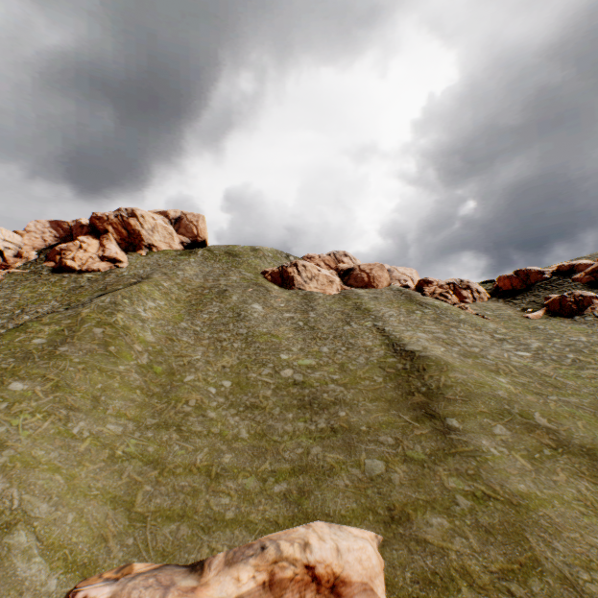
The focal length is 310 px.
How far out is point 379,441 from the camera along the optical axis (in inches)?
780

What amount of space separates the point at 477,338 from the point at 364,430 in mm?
22778

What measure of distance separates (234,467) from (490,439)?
15796 mm

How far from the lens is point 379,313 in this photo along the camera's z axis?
43.3m

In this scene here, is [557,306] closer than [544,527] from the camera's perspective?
No

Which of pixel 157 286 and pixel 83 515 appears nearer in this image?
pixel 83 515

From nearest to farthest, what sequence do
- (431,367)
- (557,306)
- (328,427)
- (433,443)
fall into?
(433,443) → (328,427) → (431,367) → (557,306)

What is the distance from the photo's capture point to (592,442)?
1834 centimetres

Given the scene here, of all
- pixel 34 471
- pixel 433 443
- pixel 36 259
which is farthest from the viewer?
pixel 36 259

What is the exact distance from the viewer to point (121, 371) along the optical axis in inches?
1032

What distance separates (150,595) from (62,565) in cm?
561

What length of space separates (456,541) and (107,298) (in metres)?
39.4

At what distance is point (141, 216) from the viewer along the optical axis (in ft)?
231

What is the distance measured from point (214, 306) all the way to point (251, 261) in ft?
96.0

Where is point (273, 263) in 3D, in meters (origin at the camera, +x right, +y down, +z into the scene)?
(-6.43, -8.72, 75.97)

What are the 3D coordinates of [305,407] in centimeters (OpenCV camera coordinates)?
(52, 857, 2420)

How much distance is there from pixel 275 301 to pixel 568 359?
120 feet

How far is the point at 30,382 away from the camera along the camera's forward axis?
71.0 ft

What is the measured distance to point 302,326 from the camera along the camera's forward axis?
40.7 m

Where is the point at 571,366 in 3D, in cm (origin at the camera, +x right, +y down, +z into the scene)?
(2562, 634, 2907)

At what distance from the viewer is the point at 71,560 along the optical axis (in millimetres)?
12376

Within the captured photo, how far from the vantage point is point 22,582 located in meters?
11.2

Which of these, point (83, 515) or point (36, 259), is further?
point (36, 259)
